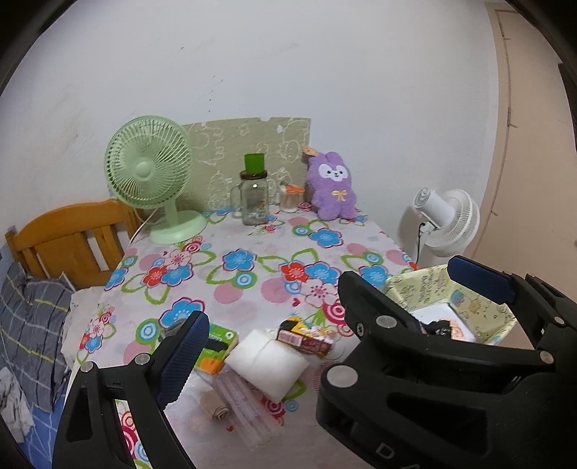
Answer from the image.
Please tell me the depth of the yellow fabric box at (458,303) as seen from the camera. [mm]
It's 310 mm away.
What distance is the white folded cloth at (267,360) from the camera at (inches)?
Maybe 9.8 in.
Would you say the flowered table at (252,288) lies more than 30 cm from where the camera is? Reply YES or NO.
YES
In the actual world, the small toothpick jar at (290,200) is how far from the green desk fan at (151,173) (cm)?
Straight line: 39.3 cm.
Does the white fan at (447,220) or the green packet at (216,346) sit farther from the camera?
I think the white fan.
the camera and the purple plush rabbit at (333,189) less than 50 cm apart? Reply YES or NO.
NO
